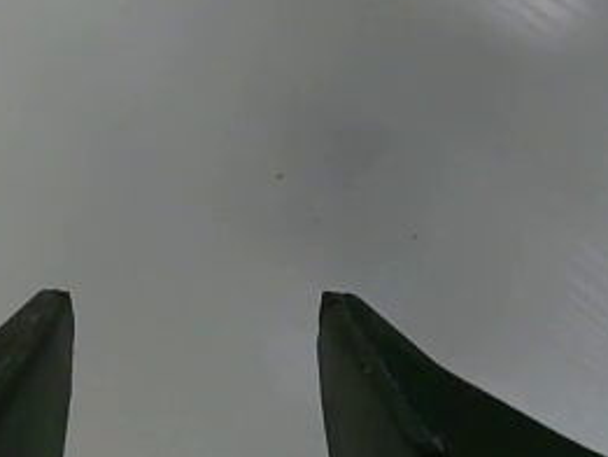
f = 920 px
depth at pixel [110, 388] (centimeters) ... 34.3
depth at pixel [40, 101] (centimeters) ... 32.0
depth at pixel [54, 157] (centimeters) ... 32.5
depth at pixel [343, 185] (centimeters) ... 29.5
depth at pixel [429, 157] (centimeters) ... 28.4
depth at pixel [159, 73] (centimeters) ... 30.4
